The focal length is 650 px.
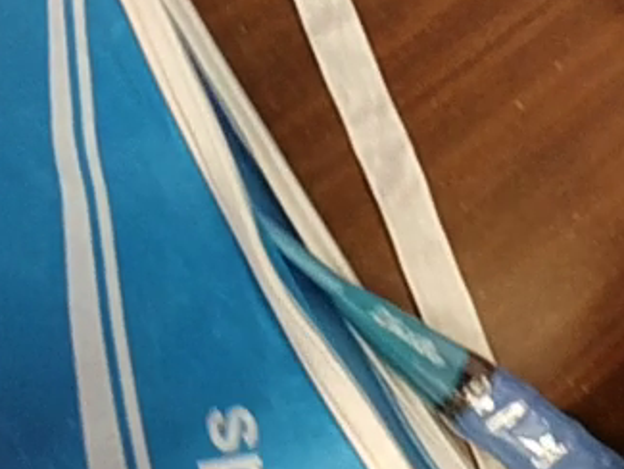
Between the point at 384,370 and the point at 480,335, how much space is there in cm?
4.2

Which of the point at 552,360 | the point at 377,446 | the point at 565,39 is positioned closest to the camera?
the point at 377,446

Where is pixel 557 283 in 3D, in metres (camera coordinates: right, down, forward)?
(0.088, 0.018, 0.221)

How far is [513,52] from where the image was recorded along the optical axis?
9.20 inches

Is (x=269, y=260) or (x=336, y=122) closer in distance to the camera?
(x=269, y=260)

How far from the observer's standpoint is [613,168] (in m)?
0.231

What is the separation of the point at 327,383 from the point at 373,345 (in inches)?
0.71

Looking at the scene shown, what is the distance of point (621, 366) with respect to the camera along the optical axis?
0.719ft

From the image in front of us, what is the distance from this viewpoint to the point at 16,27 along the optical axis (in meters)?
0.192

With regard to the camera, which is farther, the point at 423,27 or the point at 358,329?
the point at 423,27

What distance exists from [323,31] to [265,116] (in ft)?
0.126

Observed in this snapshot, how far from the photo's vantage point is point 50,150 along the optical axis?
188 mm

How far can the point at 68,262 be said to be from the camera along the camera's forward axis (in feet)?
0.605

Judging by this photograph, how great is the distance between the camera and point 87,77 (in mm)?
193

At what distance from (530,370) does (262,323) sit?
97mm

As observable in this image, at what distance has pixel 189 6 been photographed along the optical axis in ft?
0.711

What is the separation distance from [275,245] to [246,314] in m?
0.022

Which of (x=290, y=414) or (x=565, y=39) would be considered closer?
(x=290, y=414)

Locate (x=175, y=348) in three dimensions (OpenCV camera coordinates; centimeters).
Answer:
(-4.0, 3.3, 18.5)

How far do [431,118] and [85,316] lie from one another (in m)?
0.134

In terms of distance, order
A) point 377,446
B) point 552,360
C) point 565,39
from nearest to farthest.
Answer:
point 377,446
point 552,360
point 565,39

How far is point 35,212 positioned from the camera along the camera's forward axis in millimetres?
185

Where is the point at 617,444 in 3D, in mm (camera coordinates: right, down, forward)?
(112, 80, 214)
